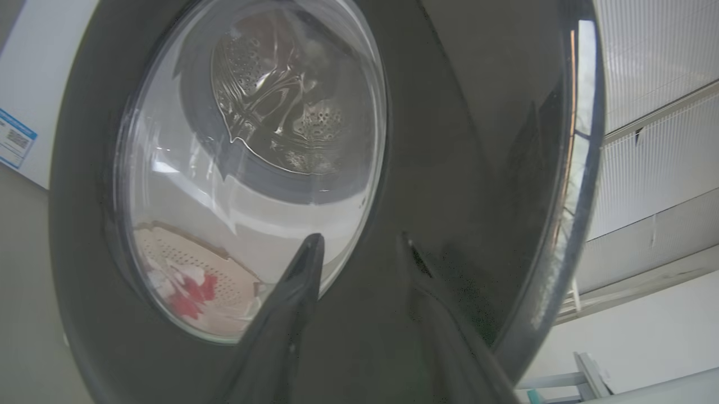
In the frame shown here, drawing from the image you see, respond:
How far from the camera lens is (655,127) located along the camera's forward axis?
135.9 cm

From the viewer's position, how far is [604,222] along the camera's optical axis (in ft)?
5.771

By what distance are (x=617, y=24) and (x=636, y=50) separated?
169 mm

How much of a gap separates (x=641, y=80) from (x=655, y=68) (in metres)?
0.069

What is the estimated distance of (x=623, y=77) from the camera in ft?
3.996

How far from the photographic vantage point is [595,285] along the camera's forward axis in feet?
7.107

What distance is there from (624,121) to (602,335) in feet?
5.054

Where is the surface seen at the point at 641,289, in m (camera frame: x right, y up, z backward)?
(2.107, -0.701, -1.954)

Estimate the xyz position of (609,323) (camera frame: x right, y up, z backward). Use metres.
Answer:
(1.830, -0.934, -1.928)

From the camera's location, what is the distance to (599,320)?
1986 millimetres

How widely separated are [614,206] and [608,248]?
0.426m

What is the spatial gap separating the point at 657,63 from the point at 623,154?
48.4cm

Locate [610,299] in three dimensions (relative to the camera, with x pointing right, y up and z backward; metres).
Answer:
(1.928, -0.800, -2.036)

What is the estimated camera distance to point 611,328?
1.888m

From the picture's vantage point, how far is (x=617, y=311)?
1.956 metres

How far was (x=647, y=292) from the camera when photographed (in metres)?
1.912

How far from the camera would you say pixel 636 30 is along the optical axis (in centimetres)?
110.3
